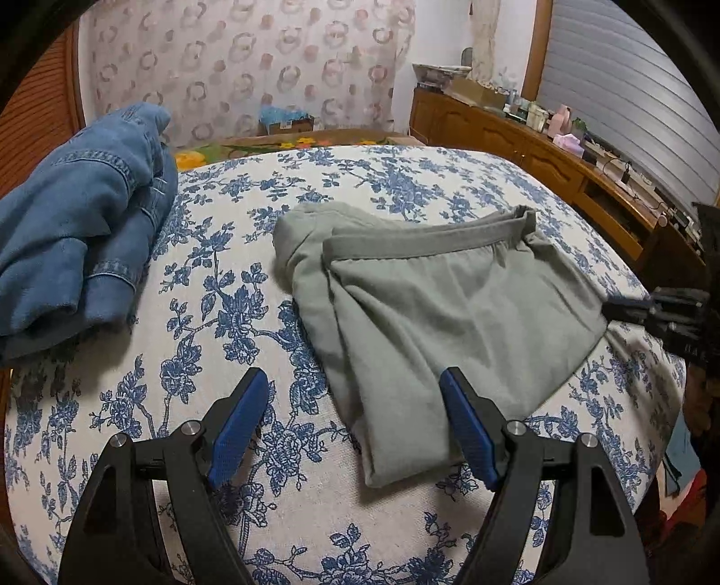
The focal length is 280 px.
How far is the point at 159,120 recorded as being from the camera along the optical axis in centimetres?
17.0

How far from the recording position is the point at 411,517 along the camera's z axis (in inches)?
3.27

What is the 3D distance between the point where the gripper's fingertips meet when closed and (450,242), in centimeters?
8.6

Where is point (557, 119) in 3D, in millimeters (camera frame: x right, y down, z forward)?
(1092, -986, 934)

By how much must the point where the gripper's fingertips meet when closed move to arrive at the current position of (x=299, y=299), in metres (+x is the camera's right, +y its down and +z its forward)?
(-0.026, -0.036, 0.003)

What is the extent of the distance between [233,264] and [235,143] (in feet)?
3.810

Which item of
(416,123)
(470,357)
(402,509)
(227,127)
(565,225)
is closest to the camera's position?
(402,509)

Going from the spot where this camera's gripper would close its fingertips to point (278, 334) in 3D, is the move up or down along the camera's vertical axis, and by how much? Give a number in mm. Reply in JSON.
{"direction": "up", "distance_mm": 19}

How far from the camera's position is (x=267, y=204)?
21.0 cm

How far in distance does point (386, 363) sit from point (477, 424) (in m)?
0.042

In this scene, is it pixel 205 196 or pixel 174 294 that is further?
pixel 205 196

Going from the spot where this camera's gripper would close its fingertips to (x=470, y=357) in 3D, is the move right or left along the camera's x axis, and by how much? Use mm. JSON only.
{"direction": "right", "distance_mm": 53}

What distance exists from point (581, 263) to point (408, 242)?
20.8 centimetres

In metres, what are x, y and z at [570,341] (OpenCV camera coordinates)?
(0.131, 0.023, 0.129)

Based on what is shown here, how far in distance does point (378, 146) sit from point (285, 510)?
374mm

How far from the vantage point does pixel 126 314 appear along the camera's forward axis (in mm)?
114

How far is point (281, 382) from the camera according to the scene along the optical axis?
0.386ft

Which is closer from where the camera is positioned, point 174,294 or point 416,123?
point 174,294

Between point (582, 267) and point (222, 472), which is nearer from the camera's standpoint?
point (222, 472)

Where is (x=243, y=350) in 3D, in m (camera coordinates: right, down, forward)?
(-0.053, 0.023, 0.126)

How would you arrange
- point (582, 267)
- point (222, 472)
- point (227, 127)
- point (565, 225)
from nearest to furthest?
point (222, 472) < point (582, 267) < point (565, 225) < point (227, 127)

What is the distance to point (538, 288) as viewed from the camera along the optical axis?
0.150m

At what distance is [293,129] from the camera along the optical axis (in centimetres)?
143.5

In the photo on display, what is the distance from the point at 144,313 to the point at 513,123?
169.4 cm

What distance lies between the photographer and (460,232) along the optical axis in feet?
0.470

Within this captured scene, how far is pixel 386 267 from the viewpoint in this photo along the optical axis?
0.129 meters

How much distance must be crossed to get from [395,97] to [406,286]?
7.135 ft
